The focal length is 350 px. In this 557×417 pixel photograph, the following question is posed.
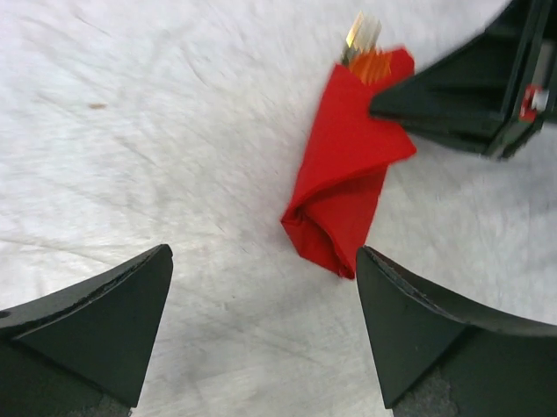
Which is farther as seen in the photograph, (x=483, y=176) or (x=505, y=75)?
(x=483, y=176)

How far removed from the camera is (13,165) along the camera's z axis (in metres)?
0.226

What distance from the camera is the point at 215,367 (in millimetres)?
228

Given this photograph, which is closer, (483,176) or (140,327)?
(140,327)

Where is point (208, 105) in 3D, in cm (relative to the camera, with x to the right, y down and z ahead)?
(-5.4, -8.0, 26.8)

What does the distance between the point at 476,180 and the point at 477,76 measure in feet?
0.413

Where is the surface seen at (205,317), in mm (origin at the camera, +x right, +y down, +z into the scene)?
(-50, 74, 234)

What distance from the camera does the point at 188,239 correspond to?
0.796 feet

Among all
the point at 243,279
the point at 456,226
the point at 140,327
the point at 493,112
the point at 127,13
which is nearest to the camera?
the point at 140,327

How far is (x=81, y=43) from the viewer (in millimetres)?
255

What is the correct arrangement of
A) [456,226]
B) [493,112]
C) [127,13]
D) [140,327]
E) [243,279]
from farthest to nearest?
[456,226]
[127,13]
[243,279]
[493,112]
[140,327]

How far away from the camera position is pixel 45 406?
72mm

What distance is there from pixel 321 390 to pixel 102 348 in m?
0.192

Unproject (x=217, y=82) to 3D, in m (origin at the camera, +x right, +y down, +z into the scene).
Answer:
(-0.048, -0.100, 0.274)

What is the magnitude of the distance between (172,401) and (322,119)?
214 millimetres

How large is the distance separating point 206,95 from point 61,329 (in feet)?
0.745

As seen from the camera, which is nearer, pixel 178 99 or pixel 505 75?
pixel 505 75

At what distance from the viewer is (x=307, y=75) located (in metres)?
0.295

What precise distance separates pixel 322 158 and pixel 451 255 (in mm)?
153

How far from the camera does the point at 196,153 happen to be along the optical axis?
0.845 feet

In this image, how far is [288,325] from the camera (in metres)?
0.245

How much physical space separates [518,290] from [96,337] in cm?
33.3

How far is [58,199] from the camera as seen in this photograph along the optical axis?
0.228 meters
